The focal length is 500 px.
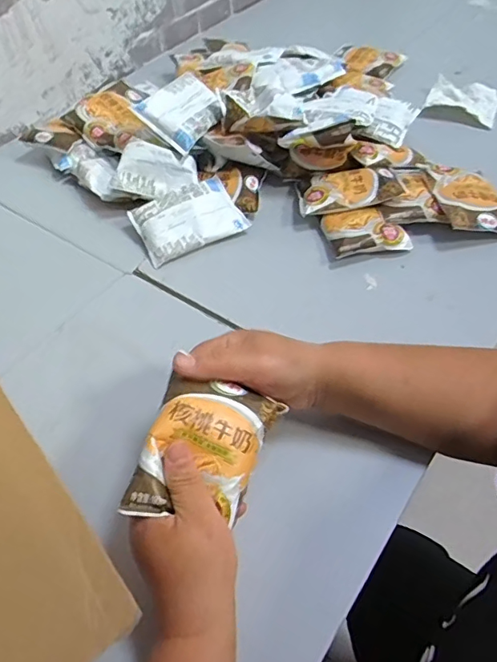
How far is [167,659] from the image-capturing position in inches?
12.03

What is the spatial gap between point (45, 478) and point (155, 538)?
0.082 m

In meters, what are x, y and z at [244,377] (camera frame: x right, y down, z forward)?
(-0.003, 0.037, 0.392)

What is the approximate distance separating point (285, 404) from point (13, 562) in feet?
0.741

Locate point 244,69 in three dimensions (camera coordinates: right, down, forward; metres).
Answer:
(-0.005, -0.391, 0.751)

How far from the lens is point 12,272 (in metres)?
0.626

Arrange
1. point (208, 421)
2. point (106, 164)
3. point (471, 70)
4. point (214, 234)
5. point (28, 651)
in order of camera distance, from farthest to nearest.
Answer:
point (471, 70)
point (106, 164)
point (214, 234)
point (208, 421)
point (28, 651)

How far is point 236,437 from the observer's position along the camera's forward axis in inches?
14.70

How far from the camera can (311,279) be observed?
61.0 cm

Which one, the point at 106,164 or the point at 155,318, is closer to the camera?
the point at 155,318

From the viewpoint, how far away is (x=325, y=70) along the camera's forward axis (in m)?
0.796

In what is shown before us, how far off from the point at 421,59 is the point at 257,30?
555 millimetres

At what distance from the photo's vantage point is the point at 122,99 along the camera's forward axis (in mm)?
796

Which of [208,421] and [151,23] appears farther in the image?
[151,23]

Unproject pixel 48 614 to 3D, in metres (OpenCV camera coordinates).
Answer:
(-0.110, 0.156, 0.277)

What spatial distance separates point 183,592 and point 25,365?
0.307 metres

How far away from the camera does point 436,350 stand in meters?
0.437

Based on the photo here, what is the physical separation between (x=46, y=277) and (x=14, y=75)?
0.404m

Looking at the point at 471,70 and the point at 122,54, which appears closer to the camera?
the point at 122,54

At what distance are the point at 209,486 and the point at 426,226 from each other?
434 millimetres

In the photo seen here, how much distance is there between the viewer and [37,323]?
56.4cm

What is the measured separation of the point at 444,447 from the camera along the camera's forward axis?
0.428 metres

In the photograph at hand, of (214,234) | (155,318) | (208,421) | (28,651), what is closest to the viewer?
(28,651)
